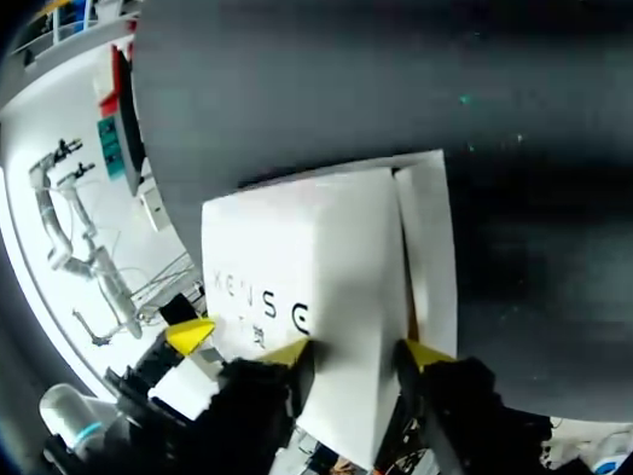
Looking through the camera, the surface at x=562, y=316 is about 8.0 cm away.
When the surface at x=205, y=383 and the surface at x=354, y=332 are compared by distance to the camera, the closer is the surface at x=354, y=332.
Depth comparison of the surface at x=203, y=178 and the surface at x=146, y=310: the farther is the surface at x=146, y=310.
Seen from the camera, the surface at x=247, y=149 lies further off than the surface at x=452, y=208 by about 9.5 cm.
